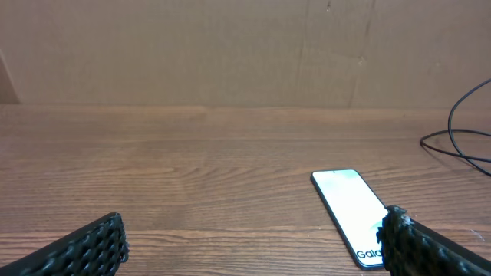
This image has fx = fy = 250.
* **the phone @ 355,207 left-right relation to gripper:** Right
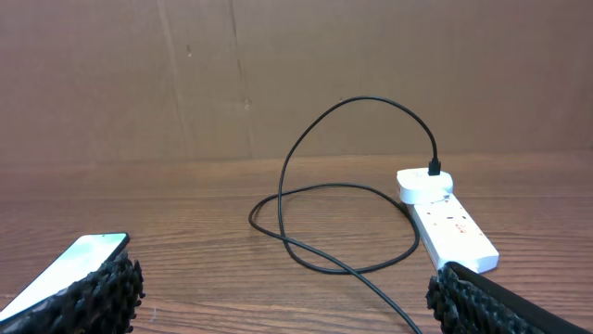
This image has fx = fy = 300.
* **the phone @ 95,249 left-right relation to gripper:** Left
